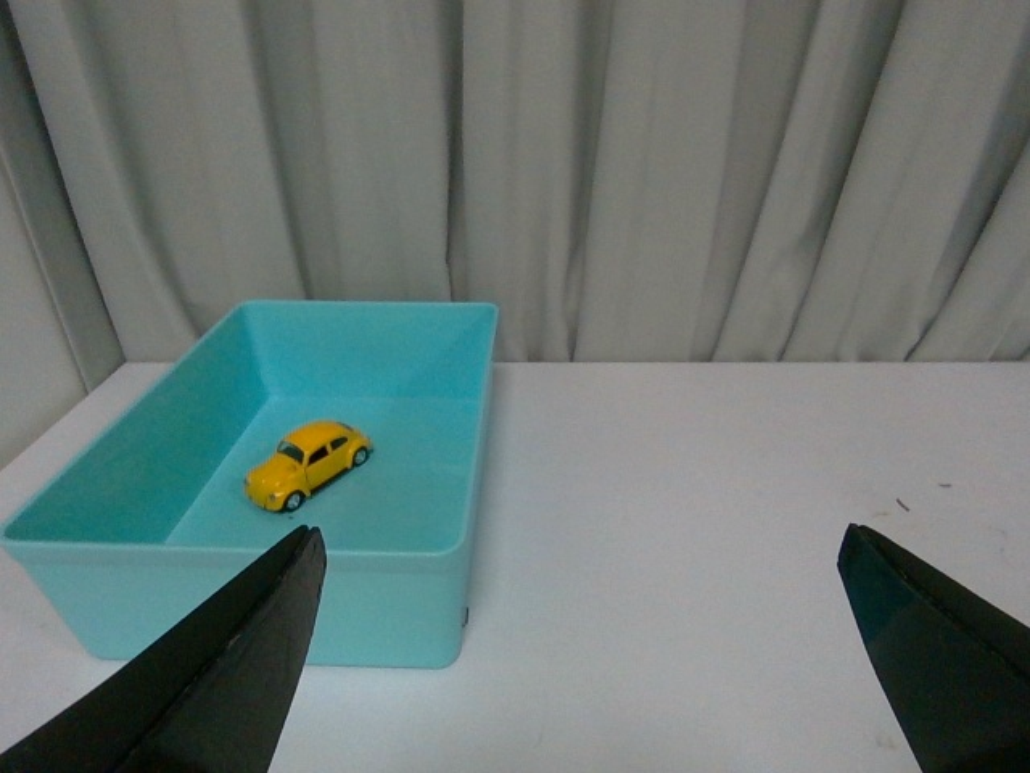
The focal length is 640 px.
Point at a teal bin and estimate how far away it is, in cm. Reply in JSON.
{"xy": [148, 522], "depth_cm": 43.2}
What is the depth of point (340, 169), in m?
0.56
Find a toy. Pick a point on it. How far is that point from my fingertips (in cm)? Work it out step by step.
Where the fingertips would meet: pixel (570, 531), depth ≈ 10.2 cm
Toy: pixel (316, 451), depth ≈ 46.4 cm
Forward = object depth - fingertip depth = 46.4 - 10.2 = 36.2 cm
Right of the fingertips ≈ -15.2 cm
Down from the fingertips ≈ 1.9 cm
Distance = √(forward² + right² + down²) = √(36.2² + (-15.2)² + 1.9²) = 39.3 cm
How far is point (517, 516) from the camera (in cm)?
47.9
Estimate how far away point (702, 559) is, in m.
0.44
